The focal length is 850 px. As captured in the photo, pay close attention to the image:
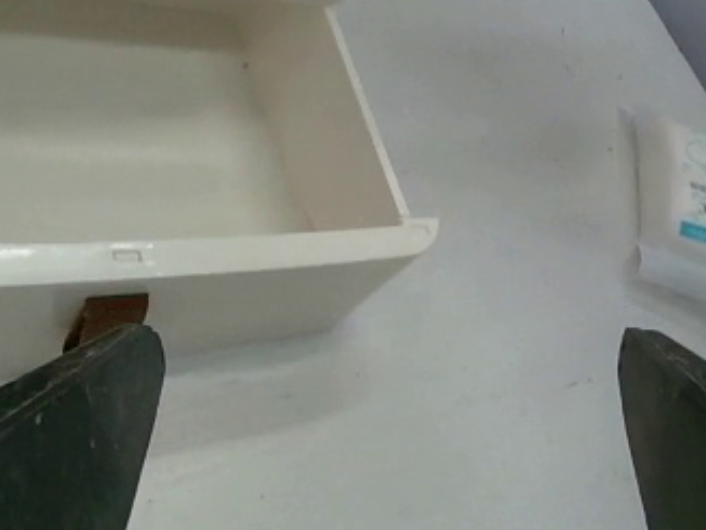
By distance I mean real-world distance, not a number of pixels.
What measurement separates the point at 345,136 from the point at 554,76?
288 millimetres

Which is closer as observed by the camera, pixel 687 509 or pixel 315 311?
pixel 687 509

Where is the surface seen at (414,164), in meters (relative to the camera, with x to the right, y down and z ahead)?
(0.035, -0.057, 0.477)

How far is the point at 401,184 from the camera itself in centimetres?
46.4

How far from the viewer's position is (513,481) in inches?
15.96

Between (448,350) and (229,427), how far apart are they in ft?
0.420

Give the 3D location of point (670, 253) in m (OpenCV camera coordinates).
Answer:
(0.202, -0.008, 0.522)

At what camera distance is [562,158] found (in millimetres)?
558

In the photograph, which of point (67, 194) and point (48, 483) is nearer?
point (48, 483)

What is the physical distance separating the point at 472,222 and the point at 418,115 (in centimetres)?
7.4

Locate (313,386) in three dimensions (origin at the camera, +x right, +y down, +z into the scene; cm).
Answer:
(-1.7, 5.3, 37.3)

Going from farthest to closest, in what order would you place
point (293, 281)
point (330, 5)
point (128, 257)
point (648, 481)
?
point (330, 5), point (293, 281), point (128, 257), point (648, 481)

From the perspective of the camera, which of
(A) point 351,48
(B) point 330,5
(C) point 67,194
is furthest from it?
(A) point 351,48

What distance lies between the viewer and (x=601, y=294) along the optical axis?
1.674 feet

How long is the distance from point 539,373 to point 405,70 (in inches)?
7.86

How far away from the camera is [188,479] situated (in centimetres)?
32.5

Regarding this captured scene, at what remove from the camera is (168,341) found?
0.332 meters

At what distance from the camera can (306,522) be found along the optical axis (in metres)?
0.341

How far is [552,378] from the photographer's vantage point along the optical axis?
1.487 feet

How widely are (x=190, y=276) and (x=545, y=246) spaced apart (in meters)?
0.281

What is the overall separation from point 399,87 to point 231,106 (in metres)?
0.121

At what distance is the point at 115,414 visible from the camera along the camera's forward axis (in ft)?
0.438

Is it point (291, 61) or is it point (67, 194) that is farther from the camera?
point (291, 61)
